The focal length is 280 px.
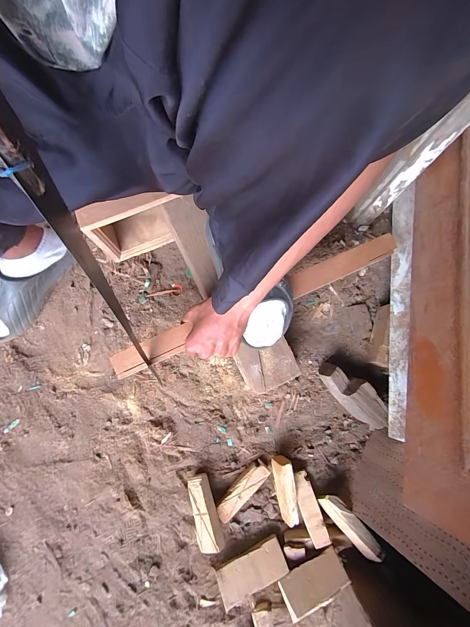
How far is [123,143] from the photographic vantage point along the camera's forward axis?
34.9 cm

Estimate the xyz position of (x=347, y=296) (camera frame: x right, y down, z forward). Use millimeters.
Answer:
(258, -38, 628)

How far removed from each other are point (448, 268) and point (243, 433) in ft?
1.53

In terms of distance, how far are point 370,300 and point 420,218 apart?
0.666ft

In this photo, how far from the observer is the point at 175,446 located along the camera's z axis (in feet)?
1.87

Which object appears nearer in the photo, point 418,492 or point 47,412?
point 418,492

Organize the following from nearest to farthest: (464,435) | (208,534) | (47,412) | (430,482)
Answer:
(464,435) < (430,482) < (208,534) < (47,412)

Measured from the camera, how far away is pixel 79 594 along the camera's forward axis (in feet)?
1.67

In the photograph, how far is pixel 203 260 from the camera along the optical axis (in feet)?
1.77

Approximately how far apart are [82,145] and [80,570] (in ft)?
2.38

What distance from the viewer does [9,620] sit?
497 millimetres

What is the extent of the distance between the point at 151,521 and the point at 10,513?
0.27 meters

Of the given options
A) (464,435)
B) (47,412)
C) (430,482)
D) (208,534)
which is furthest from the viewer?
(47,412)

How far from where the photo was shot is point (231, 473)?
557mm

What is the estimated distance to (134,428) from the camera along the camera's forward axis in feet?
1.90

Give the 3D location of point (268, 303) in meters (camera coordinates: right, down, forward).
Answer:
(0.054, -0.017, 0.449)

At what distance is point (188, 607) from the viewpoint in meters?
0.49

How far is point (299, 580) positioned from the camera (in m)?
0.48

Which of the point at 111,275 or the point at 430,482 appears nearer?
the point at 430,482

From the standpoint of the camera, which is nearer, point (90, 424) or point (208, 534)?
point (208, 534)

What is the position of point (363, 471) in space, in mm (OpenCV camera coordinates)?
(247, 304, 529)

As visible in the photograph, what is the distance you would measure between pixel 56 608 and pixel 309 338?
0.70 meters

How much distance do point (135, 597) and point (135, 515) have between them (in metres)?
0.13
